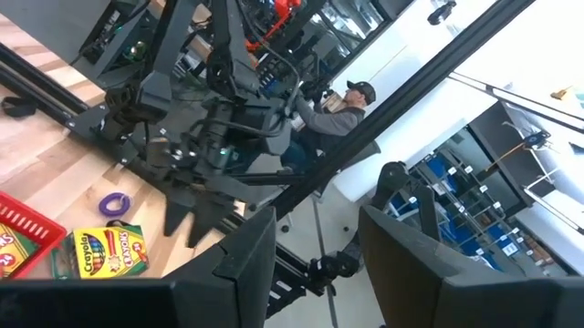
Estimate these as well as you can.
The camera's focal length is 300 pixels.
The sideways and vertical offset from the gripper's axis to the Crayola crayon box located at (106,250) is 28.2 cm left and 20.2 cm down.
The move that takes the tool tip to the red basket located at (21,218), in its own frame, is 33.8 cm left, 12.3 cm down and 21.1 cm forward.
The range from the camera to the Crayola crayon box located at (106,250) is 42.3 cm.
